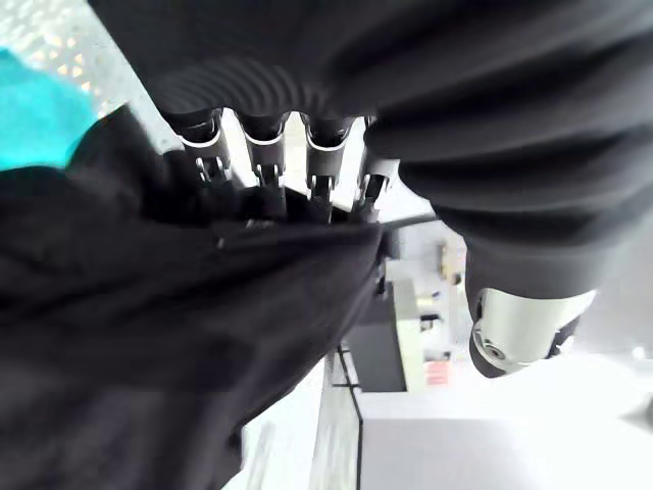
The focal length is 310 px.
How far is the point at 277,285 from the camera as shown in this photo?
112 millimetres

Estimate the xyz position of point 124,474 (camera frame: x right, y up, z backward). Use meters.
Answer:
(-0.055, -0.057, -0.080)

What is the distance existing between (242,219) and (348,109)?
0.345 feet

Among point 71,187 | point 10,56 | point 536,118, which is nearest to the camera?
point 536,118

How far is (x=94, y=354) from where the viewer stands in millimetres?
82

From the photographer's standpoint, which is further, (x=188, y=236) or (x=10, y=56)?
(x=10, y=56)

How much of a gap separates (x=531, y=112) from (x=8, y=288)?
0.453 feet

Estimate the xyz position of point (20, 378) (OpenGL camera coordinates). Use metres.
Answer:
(-0.074, -0.029, -0.072)

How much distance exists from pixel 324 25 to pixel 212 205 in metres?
0.118

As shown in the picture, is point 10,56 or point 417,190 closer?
point 417,190

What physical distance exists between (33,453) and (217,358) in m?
0.045

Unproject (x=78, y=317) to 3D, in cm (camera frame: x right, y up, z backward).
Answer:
(-7.0, -1.7, -8.5)

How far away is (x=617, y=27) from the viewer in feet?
0.181

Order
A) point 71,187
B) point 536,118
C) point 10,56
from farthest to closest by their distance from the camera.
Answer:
point 10,56, point 71,187, point 536,118

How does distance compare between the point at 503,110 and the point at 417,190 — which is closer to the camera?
the point at 503,110

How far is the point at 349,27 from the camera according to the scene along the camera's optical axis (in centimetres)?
6.4

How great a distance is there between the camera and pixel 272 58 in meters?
0.075

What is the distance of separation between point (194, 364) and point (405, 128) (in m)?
0.092

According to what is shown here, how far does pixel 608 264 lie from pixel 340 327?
5.22 inches

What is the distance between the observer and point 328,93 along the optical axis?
0.082m

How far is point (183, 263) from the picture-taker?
0.104 meters

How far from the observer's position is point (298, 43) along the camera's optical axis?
0.070m

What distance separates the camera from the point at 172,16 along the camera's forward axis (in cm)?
6.9
